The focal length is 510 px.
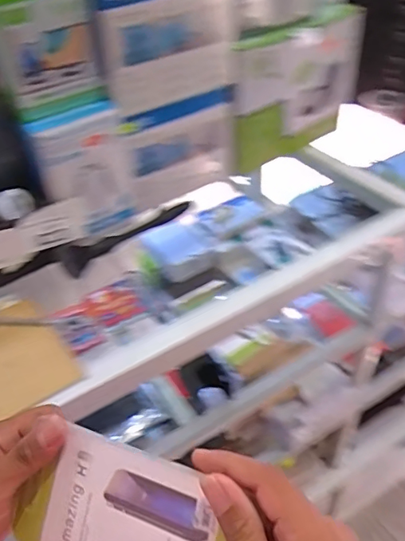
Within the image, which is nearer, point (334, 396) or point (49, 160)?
point (49, 160)

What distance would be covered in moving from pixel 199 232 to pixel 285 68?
0.363 meters

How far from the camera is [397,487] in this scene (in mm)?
1555

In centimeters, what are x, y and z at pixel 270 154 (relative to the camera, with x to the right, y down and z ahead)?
(11.2, -19.4, 85.8)

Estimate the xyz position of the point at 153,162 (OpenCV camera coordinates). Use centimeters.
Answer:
(-7.1, -15.4, 72.3)

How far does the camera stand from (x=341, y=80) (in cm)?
84.4

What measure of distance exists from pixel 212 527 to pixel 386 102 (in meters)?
0.729

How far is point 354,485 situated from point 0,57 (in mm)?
1466

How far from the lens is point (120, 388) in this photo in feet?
1.828

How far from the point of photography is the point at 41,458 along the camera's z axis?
331 mm

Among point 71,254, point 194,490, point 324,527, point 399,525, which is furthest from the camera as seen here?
point 399,525

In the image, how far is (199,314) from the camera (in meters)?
0.607

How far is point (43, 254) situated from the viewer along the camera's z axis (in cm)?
65.2

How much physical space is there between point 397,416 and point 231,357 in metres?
0.710

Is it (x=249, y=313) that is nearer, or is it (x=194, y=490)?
(x=194, y=490)

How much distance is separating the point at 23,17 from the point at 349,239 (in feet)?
1.580

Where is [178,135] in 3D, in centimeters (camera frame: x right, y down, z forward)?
(-3.5, -19.3, 72.6)

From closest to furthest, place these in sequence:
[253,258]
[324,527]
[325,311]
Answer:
[324,527], [253,258], [325,311]

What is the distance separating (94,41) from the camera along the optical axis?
0.579m

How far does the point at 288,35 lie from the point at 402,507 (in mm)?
1398

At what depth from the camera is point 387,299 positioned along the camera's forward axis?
36.95 inches

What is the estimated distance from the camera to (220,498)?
0.288 meters

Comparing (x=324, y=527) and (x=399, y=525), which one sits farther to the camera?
(x=399, y=525)
